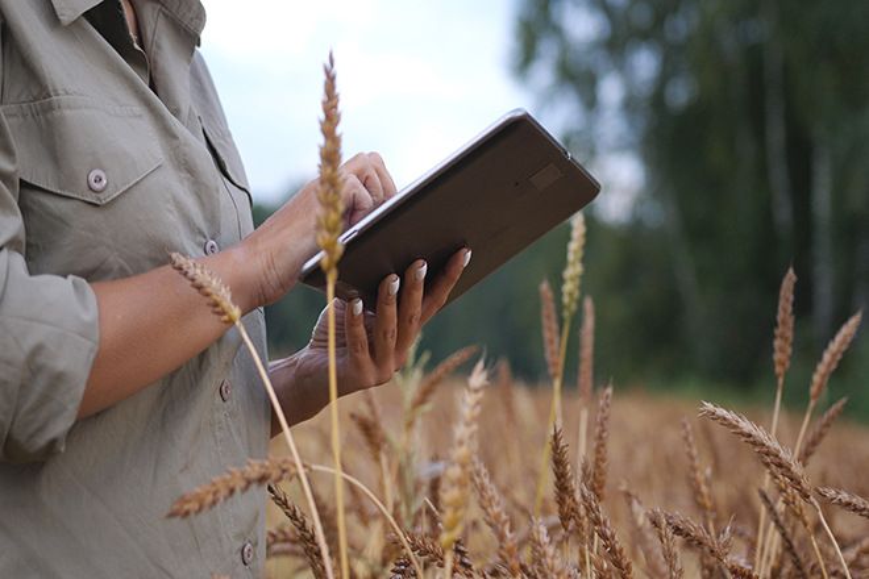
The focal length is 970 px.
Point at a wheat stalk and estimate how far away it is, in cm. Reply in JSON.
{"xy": [781, 370], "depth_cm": 85.4}
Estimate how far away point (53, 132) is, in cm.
64.8
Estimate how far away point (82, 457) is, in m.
0.647
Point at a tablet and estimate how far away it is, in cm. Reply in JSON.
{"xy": [465, 212], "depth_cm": 72.1}
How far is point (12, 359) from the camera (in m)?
0.577
